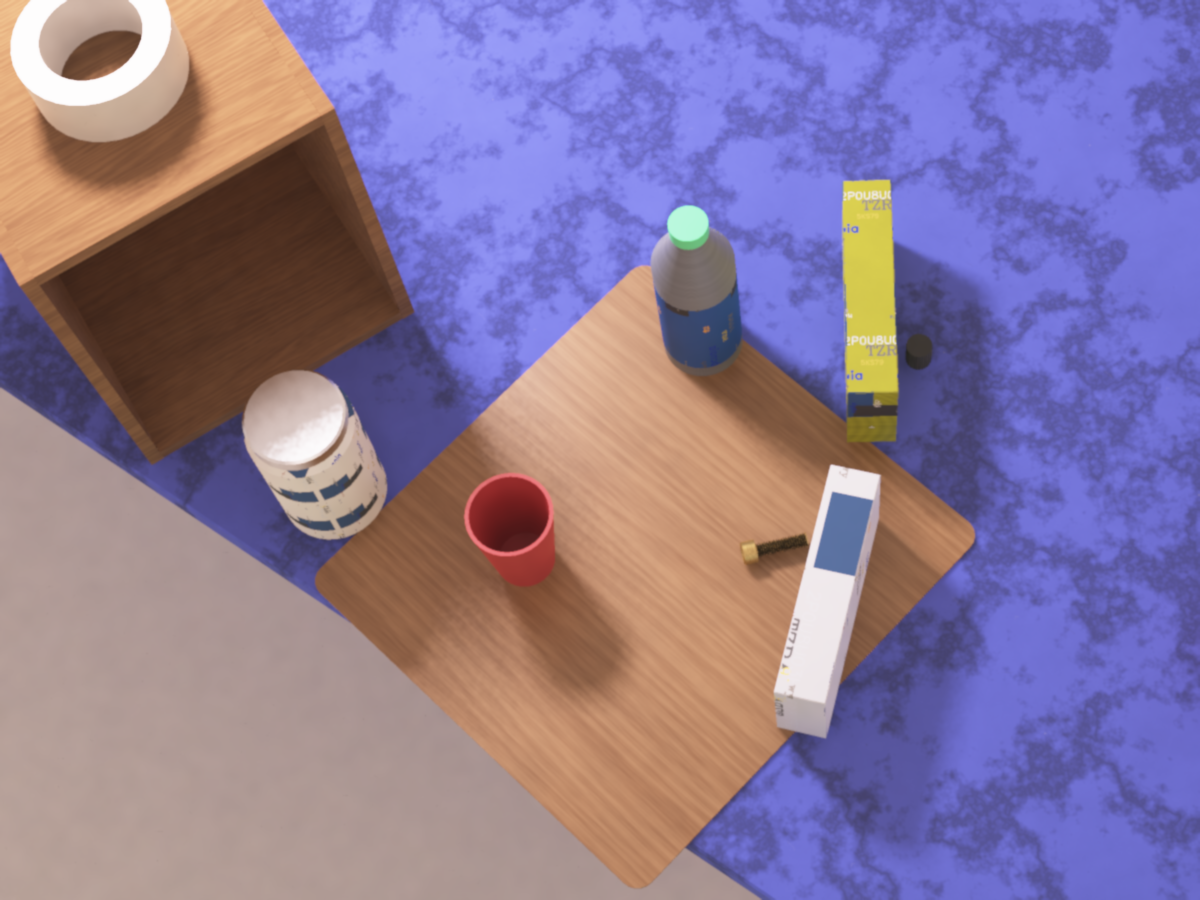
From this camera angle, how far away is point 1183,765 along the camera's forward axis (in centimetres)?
158.9

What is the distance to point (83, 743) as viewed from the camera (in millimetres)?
2669

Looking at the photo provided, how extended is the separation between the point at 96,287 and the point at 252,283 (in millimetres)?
137

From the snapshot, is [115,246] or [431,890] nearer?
[115,246]

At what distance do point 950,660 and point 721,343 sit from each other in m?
0.31

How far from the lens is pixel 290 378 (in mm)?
1622

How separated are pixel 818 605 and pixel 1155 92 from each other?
577mm

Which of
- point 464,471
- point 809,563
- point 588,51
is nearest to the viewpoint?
point 809,563

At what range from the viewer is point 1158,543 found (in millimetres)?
1660

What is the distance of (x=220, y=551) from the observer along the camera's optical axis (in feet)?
9.04

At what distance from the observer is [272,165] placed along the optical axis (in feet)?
6.13

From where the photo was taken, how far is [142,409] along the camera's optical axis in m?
1.79

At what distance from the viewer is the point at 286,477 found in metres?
1.61

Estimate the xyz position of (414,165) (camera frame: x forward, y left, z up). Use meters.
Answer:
(1.868, 0.161, 0.248)

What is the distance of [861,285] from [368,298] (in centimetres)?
42.1

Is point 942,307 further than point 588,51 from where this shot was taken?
No

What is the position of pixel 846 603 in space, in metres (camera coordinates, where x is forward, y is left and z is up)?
(1.571, -0.180, -0.112)
